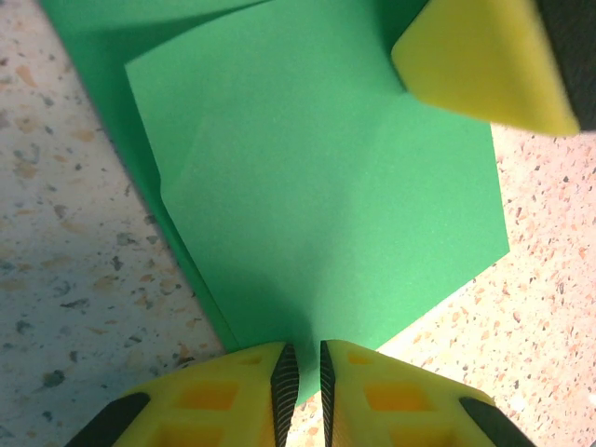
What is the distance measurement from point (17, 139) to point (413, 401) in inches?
3.33

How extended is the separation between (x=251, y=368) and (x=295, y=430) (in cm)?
3.8

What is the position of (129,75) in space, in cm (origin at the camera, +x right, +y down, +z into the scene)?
(-3.1, -2.7, 6.5)

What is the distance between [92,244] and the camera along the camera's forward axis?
0.068 m

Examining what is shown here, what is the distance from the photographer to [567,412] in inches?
6.39

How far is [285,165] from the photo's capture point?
82mm

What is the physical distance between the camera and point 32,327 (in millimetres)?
66

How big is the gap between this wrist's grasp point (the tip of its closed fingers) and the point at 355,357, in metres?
0.020

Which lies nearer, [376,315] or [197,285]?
[197,285]

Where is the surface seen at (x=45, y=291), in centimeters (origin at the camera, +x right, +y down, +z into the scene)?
(-4.7, 1.3, 6.6)

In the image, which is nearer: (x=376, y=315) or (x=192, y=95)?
(x=192, y=95)

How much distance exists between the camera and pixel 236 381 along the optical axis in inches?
2.70

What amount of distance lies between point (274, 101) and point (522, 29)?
0.046 m

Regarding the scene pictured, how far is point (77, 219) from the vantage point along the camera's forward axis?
0.218 ft

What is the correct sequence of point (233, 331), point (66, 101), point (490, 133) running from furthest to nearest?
point (490, 133), point (233, 331), point (66, 101)

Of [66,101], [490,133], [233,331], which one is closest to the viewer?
[66,101]

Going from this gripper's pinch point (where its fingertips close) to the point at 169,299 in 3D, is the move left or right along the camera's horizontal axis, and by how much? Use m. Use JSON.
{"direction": "left", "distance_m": 0.029}

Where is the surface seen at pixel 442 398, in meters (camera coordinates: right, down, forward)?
(0.025, 0.030, 0.062)

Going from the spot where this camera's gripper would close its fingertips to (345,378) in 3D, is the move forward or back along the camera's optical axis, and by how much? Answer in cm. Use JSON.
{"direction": "back", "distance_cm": 2.5}

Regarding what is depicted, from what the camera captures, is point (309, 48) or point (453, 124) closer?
point (309, 48)

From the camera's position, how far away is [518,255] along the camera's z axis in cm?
12.5

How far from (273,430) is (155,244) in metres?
0.045

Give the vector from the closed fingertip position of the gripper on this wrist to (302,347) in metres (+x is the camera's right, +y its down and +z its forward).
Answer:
(0.000, -0.002, 0.000)

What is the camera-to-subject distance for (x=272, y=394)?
0.234 feet

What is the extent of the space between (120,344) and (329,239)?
5.2 centimetres

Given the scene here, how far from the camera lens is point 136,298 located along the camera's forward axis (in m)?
0.074
